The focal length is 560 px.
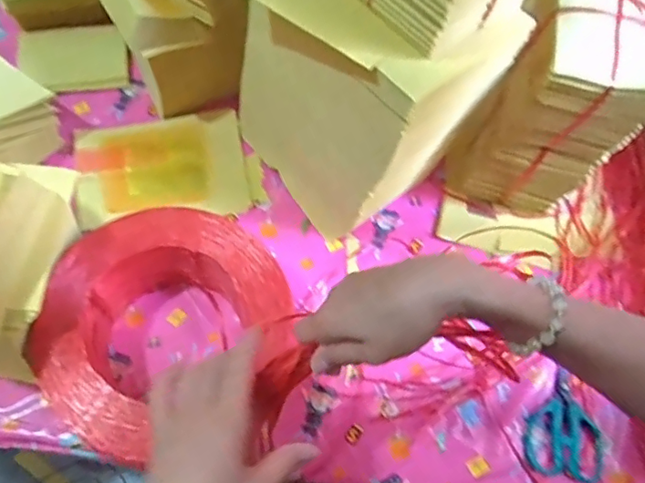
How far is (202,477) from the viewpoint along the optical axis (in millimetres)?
359

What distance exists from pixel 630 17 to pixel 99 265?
612mm

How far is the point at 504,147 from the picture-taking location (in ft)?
2.25

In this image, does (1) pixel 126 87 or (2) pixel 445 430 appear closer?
(2) pixel 445 430

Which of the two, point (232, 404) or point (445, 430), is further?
point (445, 430)

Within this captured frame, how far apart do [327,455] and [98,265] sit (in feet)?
1.08

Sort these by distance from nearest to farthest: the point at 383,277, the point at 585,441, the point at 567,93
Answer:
the point at 383,277 < the point at 567,93 < the point at 585,441

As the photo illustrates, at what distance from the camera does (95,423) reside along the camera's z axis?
0.51 meters

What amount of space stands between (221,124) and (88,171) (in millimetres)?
201

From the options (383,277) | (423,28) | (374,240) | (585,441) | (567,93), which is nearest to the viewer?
(383,277)

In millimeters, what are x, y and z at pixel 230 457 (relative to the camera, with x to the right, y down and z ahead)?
(-62, 145, 371)

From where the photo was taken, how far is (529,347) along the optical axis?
365mm

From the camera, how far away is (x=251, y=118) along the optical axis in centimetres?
75.1

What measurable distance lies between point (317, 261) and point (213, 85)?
0.28m

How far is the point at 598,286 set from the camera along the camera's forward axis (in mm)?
746

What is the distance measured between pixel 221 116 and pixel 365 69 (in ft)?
1.17

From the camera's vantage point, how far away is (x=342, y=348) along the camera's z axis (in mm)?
386

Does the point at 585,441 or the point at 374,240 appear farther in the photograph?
the point at 374,240

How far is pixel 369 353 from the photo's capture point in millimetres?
369

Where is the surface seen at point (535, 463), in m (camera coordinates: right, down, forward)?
(0.237, 0.249, 0.652)

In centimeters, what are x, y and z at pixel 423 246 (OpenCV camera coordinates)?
(13.3, 0.7, 75.8)

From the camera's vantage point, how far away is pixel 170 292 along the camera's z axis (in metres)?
0.69

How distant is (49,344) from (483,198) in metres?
0.57
